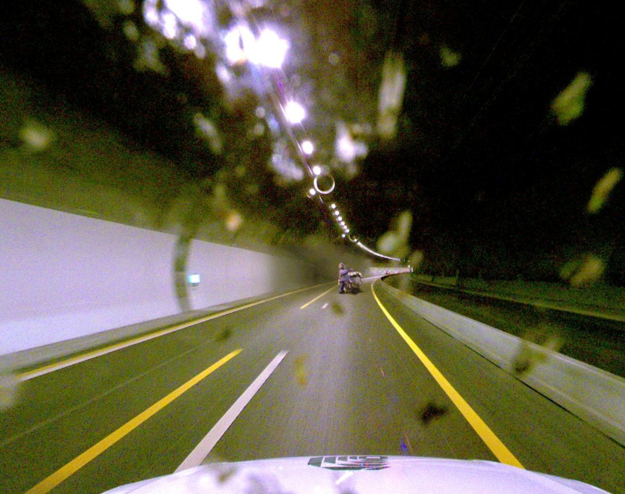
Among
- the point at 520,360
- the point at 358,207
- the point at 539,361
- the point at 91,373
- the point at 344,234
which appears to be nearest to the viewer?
the point at 539,361

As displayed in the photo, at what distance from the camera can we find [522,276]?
92.0ft

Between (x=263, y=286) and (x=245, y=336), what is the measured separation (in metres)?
24.3

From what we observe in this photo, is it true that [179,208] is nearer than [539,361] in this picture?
No

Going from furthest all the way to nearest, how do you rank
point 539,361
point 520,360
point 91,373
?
1. point 91,373
2. point 520,360
3. point 539,361

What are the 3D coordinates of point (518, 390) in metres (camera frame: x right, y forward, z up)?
(2.62, 5.99, -1.79)

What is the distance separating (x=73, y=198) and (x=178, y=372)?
6.47 metres

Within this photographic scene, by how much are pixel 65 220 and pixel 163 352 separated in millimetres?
4601

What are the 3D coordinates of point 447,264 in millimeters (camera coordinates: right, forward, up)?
(15555, 54983, -2067)

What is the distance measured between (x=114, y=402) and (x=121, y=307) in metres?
9.53

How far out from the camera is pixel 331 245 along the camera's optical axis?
245ft

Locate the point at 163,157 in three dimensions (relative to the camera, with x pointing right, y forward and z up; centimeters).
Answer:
(-437, 1496, 260)

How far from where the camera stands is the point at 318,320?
15.2 metres

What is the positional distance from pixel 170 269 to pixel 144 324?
4.54 m

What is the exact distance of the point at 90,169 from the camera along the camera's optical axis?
1219 centimetres

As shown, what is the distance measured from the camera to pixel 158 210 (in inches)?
663

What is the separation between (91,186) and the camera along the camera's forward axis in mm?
12537

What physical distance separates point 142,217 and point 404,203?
32968 mm

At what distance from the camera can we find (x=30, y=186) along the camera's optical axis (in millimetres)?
10518

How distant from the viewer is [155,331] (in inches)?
525

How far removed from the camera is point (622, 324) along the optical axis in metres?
12.6

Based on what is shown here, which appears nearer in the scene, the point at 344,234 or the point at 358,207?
the point at 358,207

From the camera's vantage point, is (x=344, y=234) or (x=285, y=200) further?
(x=344, y=234)
